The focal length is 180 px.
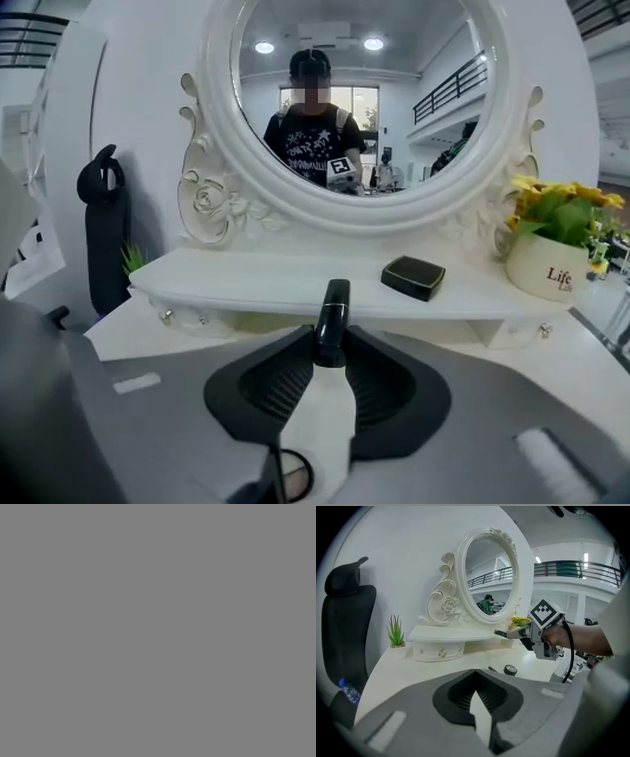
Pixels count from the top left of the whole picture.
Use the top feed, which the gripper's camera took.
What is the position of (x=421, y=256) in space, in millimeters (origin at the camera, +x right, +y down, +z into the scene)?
(165, 8, 249)

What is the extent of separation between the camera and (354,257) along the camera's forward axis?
272 mm

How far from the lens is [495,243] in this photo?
8.14 inches

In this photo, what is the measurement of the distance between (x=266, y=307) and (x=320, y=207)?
14.2 cm

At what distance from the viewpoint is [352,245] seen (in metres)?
0.266

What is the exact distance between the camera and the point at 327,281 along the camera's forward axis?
0.729 ft

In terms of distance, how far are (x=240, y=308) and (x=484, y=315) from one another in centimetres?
26.9

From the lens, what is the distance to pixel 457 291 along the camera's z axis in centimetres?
17.8

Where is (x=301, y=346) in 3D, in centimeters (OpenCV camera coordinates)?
(-0.9, 5.2, 9.5)

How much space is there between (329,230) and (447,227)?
0.584 feet

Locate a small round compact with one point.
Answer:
[292,478]

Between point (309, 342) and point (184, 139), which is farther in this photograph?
point (184, 139)

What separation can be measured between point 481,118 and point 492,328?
1.105 feet

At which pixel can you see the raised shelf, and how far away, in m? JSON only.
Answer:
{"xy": [254, 273], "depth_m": 0.245}

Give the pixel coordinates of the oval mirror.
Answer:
(365, 71)

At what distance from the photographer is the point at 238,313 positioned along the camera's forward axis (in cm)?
26.3

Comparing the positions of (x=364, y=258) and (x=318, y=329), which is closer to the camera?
(x=318, y=329)

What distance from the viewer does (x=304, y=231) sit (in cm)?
27.2

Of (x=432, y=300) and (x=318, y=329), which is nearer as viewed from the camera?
(x=318, y=329)

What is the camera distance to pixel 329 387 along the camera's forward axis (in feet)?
0.579
